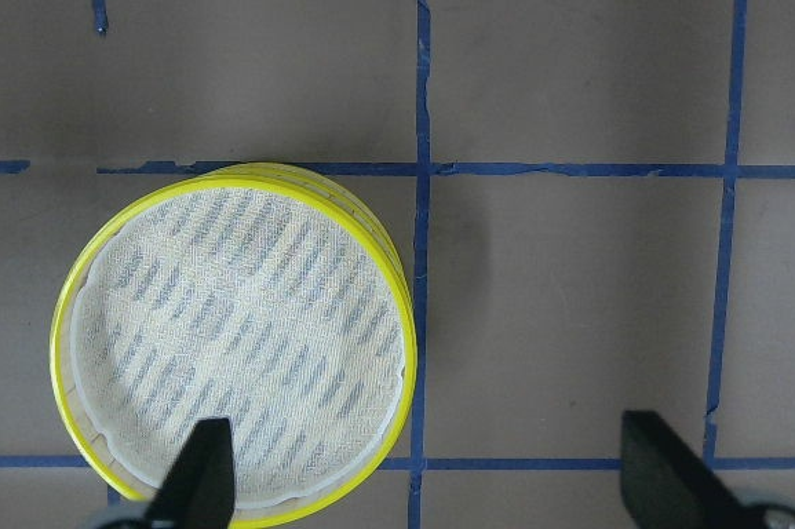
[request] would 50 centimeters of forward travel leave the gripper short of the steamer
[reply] No.
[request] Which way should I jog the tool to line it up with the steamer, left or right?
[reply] left
